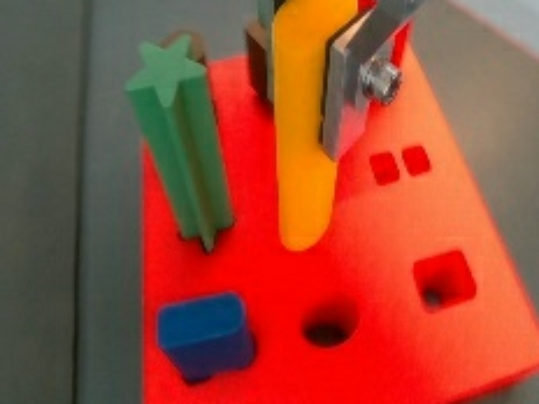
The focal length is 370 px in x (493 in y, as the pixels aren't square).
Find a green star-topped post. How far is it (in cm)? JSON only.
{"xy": [182, 140], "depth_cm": 16.8}
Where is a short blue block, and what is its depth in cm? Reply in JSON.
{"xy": [205, 335], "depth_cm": 16.1}
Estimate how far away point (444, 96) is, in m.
0.363
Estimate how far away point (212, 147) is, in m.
0.189
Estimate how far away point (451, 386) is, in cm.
20.1
